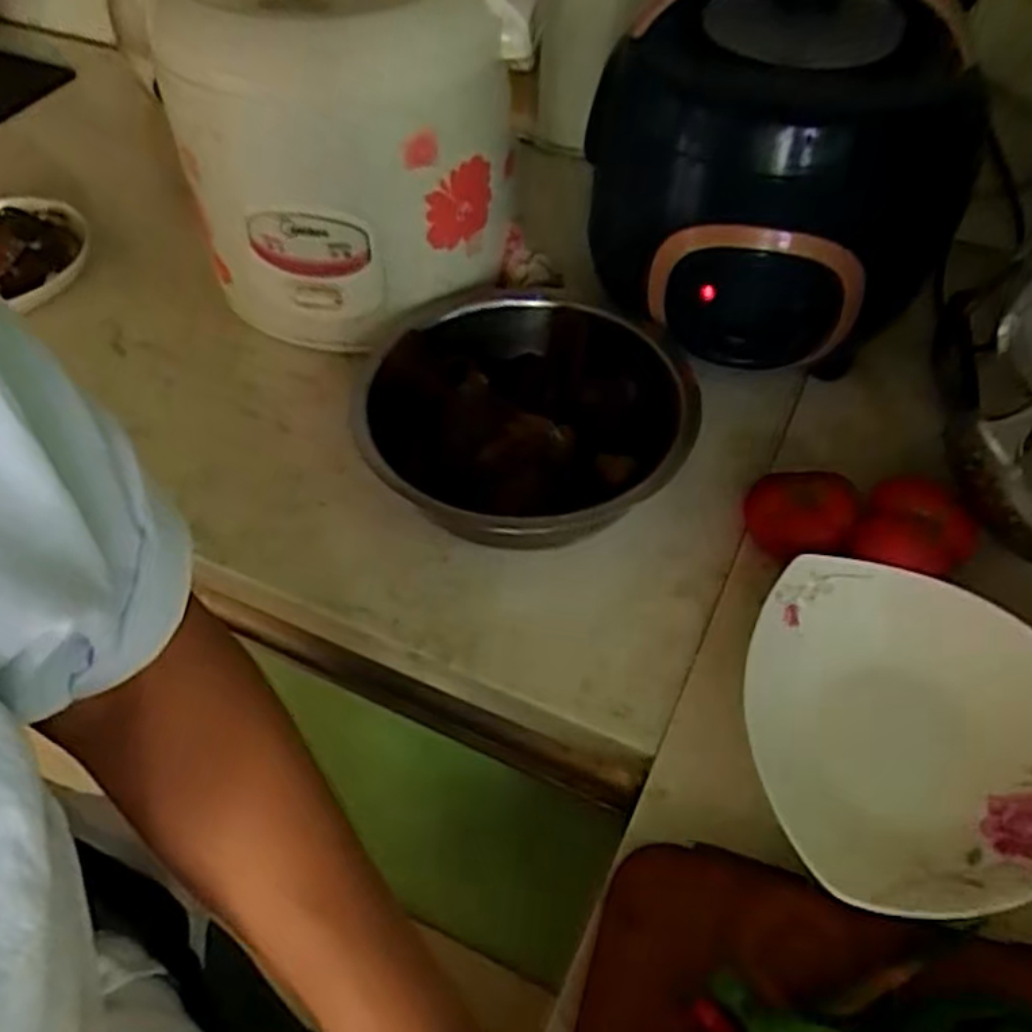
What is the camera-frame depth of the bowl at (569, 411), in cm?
60.9
